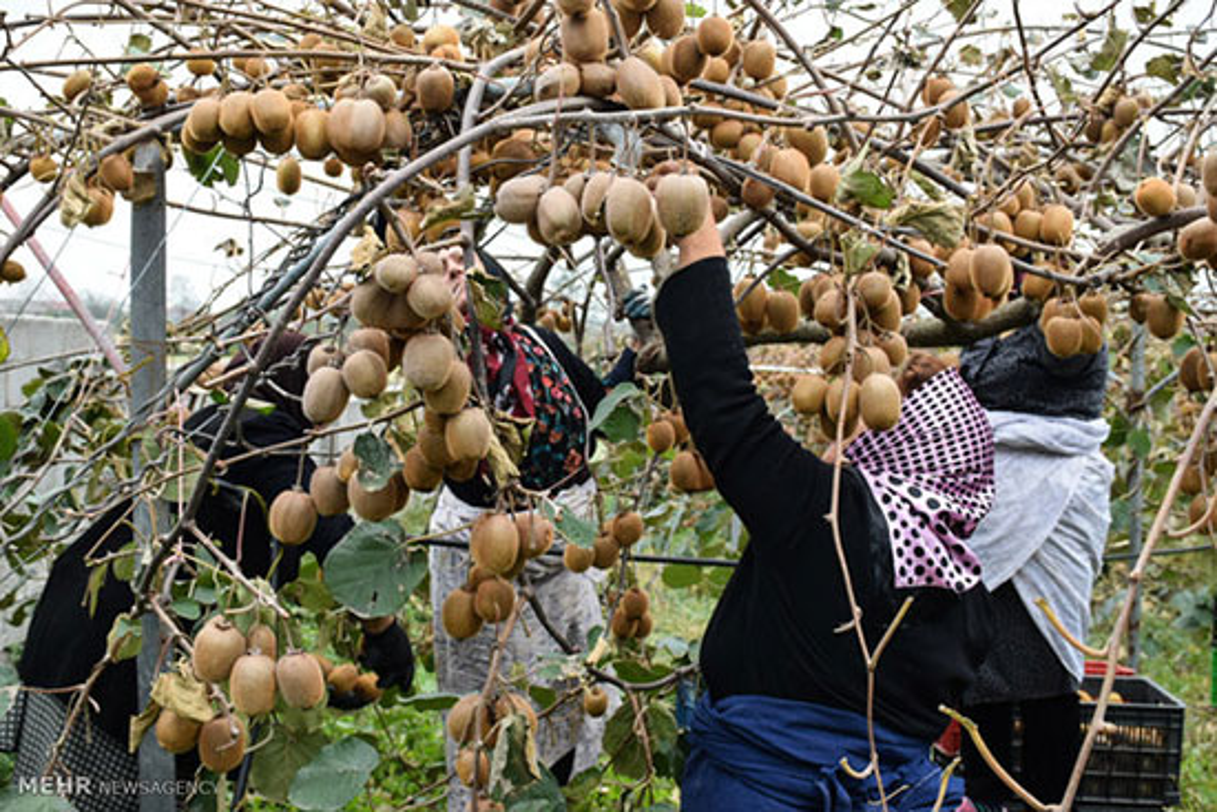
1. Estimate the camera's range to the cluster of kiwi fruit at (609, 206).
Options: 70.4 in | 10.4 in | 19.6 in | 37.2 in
70.4 in
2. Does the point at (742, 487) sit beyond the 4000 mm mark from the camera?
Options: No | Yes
No
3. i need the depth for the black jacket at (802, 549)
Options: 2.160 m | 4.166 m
2.160 m
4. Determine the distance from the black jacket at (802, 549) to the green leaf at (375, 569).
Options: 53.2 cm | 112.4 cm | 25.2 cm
53.2 cm
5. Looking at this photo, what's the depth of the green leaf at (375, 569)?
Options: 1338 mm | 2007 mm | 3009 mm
2007 mm
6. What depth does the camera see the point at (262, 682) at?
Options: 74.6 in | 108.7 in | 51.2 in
74.6 in
